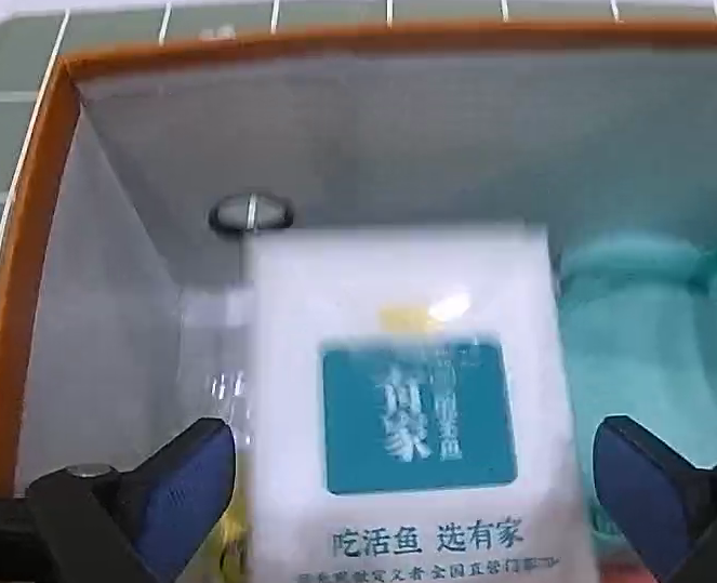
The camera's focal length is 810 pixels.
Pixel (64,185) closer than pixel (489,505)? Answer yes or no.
No.
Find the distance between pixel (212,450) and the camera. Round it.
12cm.
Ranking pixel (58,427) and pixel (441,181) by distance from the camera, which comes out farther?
Pixel (441,181).
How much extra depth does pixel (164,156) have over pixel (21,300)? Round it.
5cm.
